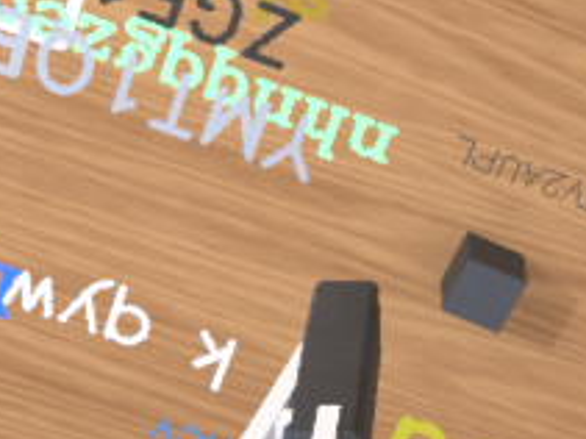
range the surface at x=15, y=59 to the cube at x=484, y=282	16.4 cm
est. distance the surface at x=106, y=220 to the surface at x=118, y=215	0.4 cm
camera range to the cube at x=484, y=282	44.2 cm
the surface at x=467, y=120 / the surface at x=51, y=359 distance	17.0 cm
